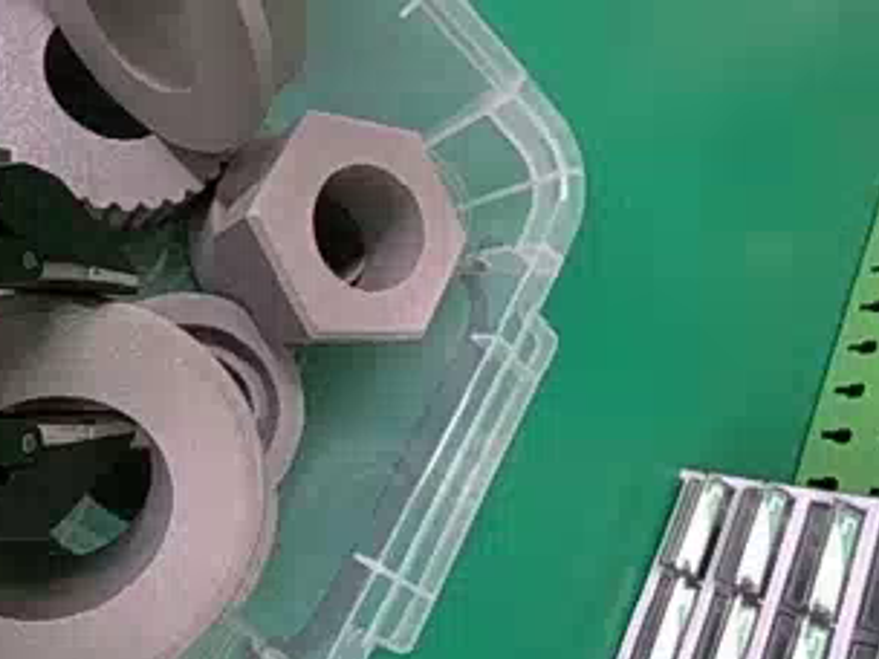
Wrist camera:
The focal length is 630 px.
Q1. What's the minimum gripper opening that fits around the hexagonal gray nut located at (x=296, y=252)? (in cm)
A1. 10.1 cm

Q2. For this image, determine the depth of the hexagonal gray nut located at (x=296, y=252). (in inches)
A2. 9.0 in

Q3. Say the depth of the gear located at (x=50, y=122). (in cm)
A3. 23.3 cm

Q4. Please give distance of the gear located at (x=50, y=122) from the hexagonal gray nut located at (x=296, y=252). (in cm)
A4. 10.6 cm

